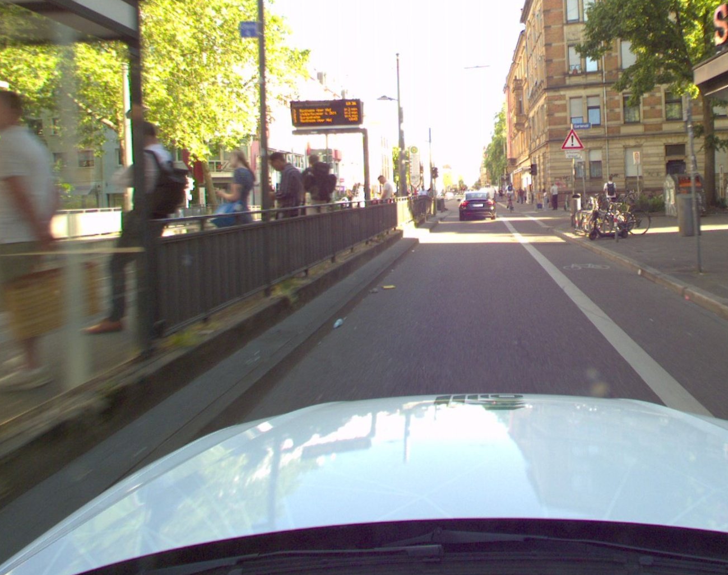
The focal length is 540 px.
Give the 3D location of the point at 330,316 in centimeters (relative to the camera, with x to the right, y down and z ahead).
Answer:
(-32, 30, 661)

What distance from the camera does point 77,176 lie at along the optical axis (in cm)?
357

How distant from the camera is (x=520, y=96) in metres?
51.3

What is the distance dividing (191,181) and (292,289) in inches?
76.8

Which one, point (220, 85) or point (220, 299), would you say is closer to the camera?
point (220, 299)

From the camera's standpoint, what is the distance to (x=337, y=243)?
9.47 metres

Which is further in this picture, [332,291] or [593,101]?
[593,101]

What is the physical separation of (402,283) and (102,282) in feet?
19.5

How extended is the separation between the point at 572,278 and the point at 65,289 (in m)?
7.21

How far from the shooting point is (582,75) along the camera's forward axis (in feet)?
111

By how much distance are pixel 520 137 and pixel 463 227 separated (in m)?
38.9

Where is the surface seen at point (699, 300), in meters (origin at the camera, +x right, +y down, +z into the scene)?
(4.36, 0.22, 6.53)

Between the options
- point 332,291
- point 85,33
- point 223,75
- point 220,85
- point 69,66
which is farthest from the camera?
point 220,85

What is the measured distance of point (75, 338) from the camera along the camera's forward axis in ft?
12.0

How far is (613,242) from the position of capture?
41.9 feet

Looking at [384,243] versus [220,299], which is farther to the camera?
[384,243]

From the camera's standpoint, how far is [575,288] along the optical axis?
311 inches

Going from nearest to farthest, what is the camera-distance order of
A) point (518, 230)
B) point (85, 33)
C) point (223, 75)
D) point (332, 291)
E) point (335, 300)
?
point (85, 33)
point (335, 300)
point (332, 291)
point (518, 230)
point (223, 75)

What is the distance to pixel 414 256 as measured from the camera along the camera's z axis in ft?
43.1

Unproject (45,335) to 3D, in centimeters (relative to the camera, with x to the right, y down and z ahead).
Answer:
(-191, 25, 395)

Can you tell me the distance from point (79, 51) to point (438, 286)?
6.31 meters

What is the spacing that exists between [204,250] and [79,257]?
4.72ft

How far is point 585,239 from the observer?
1390 centimetres
